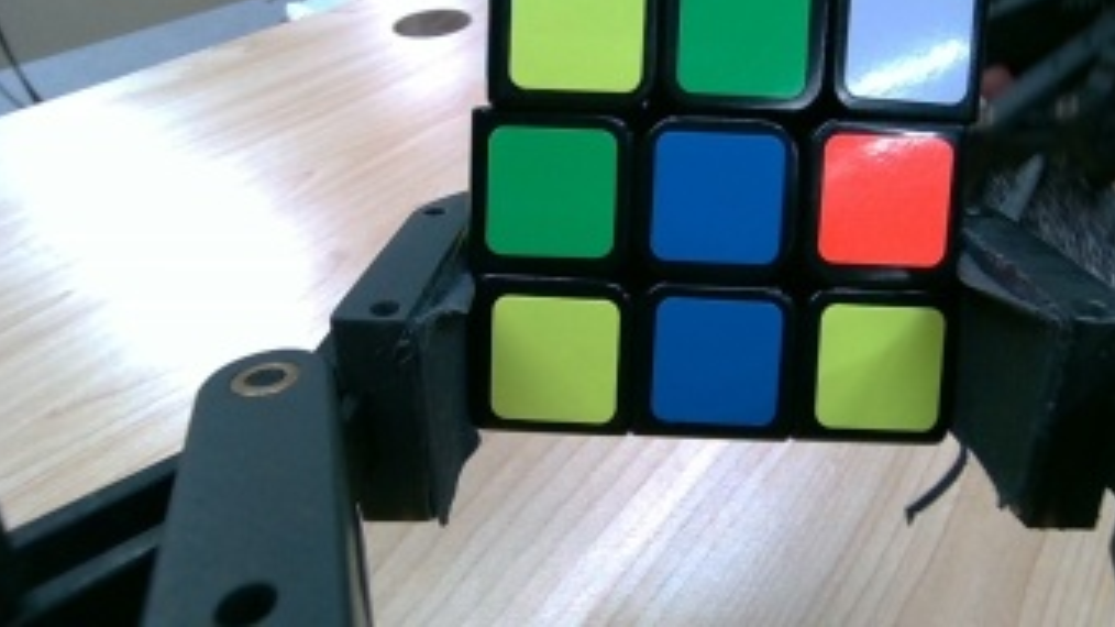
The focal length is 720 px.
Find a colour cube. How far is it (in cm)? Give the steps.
Pixel: (720, 123)
Opposite edges: (473, 178), (957, 206)
Apparent span = √((957 − 473)² + (206 − 178)²) = 485 px
Real span ≈ 5.7 cm
Depth = focal length × real span ÷ apparent span = 720 × 5.7 ÷ 485 = 8.5 cm
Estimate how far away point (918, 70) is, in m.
0.083
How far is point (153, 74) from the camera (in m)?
0.405
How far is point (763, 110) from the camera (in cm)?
8.4
